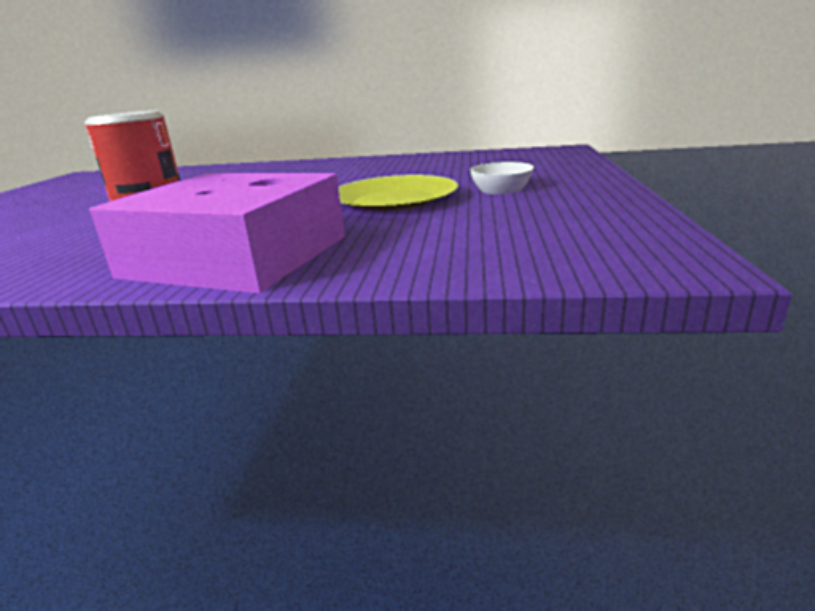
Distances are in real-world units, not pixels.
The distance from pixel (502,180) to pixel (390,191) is 14.2cm.
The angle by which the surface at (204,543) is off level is 0°.
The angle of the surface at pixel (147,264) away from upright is 0°.
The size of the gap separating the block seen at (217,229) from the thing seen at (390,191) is 5.8cm.
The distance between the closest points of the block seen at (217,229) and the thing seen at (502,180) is 19.2cm.
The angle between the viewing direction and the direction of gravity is 65°.
